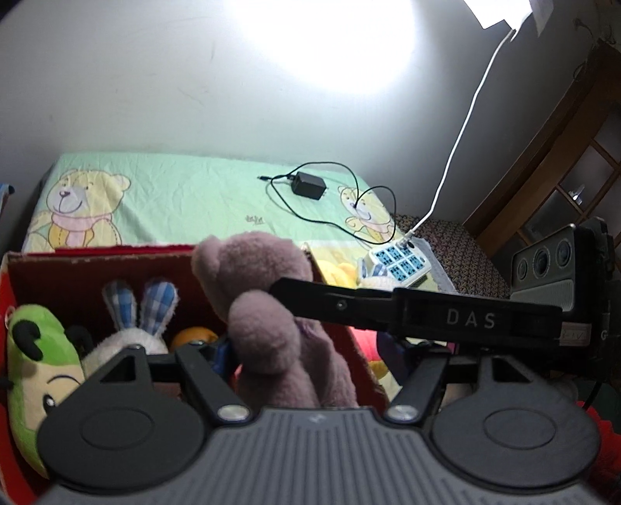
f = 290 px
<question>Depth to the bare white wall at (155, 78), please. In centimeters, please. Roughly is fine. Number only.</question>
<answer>37</answer>
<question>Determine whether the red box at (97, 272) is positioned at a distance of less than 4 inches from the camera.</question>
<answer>no</answer>
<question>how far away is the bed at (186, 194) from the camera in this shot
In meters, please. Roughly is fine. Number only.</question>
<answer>0.44</answer>
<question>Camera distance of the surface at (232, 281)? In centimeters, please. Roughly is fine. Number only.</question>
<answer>14</answer>
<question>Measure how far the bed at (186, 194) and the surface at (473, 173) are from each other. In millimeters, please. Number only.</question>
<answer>1121</answer>
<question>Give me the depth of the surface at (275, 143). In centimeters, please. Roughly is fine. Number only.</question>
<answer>60</answer>
